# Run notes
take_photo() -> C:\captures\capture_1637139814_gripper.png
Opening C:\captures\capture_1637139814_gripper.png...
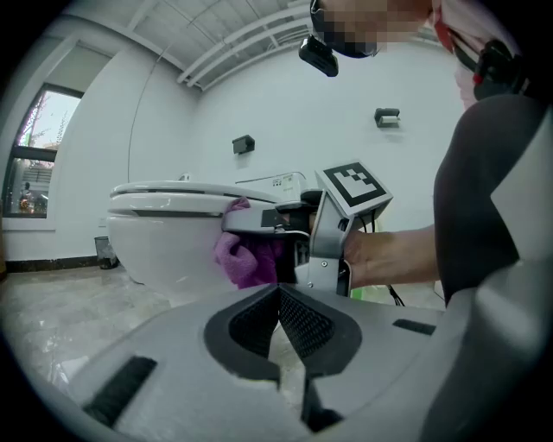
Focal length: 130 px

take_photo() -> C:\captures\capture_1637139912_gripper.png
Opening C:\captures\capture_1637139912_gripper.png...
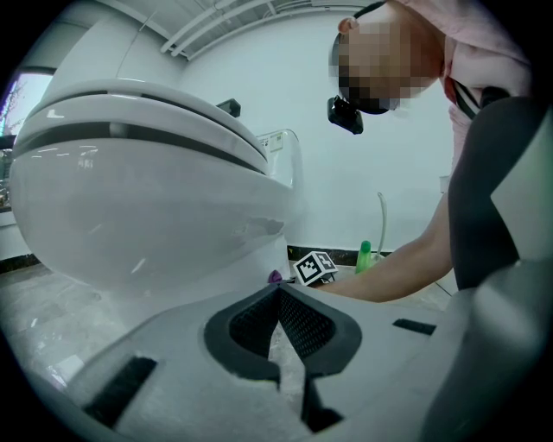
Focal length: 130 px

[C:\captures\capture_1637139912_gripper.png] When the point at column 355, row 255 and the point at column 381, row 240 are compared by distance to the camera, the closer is the point at column 381, row 240.
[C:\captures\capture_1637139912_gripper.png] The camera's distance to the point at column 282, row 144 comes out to 15.6 in.
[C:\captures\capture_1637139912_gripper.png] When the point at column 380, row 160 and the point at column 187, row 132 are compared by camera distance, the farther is the point at column 380, row 160.
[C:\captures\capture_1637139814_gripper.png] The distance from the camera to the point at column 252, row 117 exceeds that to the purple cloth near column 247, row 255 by 36.6 in.
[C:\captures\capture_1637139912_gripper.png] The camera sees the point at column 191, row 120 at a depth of 3.3 in.
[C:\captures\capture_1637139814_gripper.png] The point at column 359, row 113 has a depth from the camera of 27.3 in.
